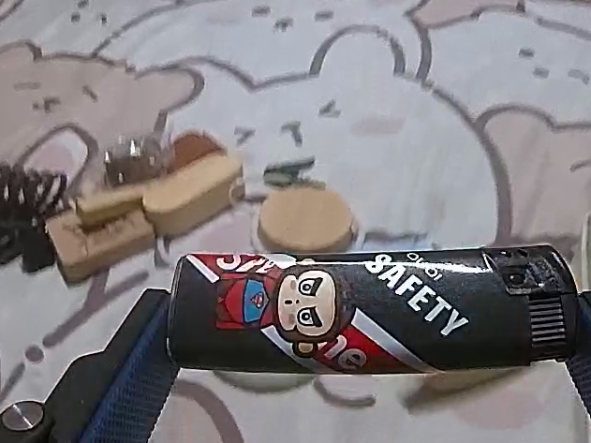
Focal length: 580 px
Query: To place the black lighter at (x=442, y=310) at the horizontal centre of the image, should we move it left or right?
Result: Left.
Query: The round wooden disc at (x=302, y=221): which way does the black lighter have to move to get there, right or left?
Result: Left.
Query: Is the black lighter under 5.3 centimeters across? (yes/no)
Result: Yes.
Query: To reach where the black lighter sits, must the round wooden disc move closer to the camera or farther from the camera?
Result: Closer.
